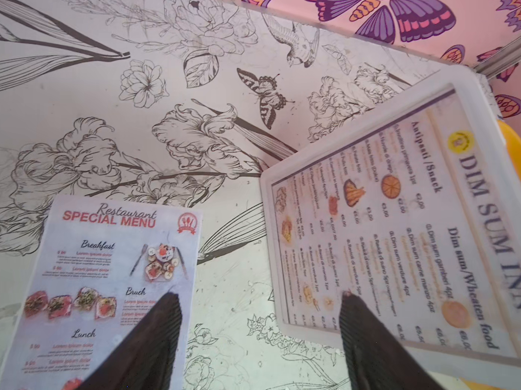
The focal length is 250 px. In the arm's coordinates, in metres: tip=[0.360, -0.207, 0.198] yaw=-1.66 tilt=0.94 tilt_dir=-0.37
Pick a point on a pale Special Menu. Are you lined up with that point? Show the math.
Pale Special Menu: at (394, 230)
Spot straight below the gripper: (197, 294)
Offset right in the image ~ 0.114 m
Offset up in the image ~ 0.039 m
Image right, in the arm's axes = (cos(yaw), sin(yaw)) = (cos(-1.66), sin(-1.66)) = (-0.089, -0.996)
Image up, in the arm's axes = (-sin(yaw), cos(yaw)) = (0.996, -0.089)
Move = offset right * image right + offset up * image up = 0.114 * (-0.089, -0.996) + 0.039 * (0.996, -0.089) = (0.029, -0.117) m
Target = tip + move = (0.360, -0.207) + (0.029, -0.117) = (0.389, -0.324) m
Distance to move = sqrt(0.029**2 + (-0.117)**2) = 0.121 m
Lined up (within 0.02 m)? 0.121 >= 0.02, so no
